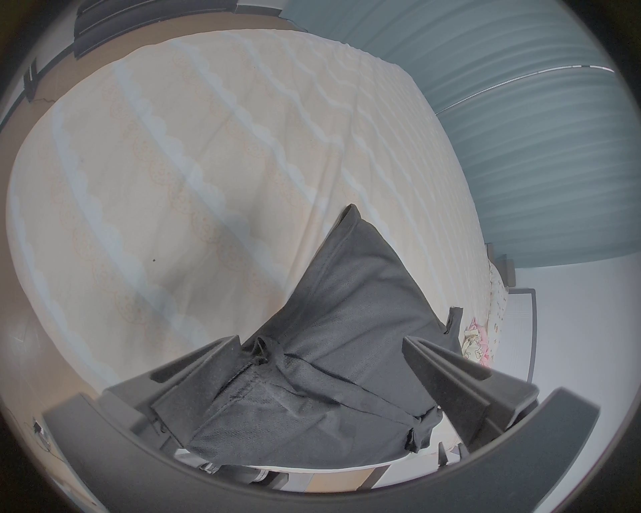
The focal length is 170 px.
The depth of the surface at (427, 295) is 0.296 meters.
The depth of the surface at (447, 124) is 0.880 meters.
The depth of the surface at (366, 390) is 0.179 meters.
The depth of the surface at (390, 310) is 0.210 meters.
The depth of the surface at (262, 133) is 0.143 meters.
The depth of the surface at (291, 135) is 0.162 meters.
